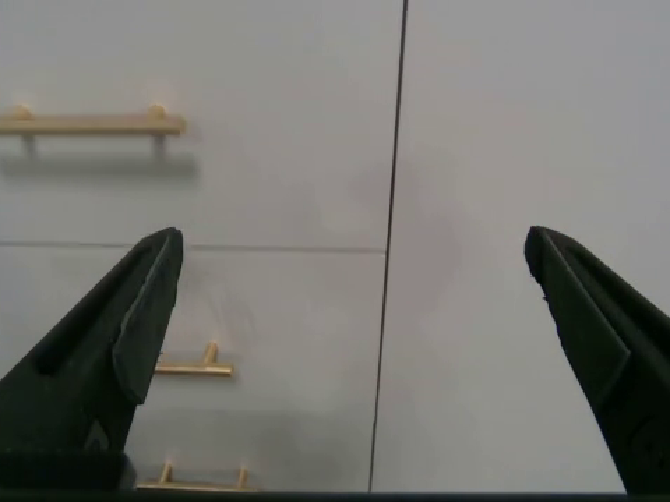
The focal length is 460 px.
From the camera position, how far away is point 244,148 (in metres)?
0.302

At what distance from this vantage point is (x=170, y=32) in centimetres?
25.4

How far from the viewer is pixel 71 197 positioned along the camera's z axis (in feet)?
1.065

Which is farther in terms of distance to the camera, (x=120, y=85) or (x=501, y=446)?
(x=501, y=446)

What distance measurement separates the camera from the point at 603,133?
0.293 meters

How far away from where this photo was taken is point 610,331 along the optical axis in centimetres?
9.2

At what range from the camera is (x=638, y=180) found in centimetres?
31.6

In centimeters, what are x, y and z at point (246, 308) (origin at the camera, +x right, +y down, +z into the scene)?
(-7.8, 5.1, 39.7)

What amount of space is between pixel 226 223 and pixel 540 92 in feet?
0.750

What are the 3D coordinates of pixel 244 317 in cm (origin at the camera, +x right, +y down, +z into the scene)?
(-8.0, 5.9, 40.5)

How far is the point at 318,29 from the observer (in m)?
0.254

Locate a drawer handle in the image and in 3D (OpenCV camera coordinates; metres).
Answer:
[67, 124], at (-0.153, -0.072, 0.254)

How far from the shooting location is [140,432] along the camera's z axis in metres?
0.529

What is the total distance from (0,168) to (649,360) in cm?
37.6

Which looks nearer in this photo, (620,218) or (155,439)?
(620,218)

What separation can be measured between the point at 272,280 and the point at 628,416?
1.014ft

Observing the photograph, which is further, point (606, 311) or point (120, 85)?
point (120, 85)

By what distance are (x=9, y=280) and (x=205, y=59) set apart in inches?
10.53
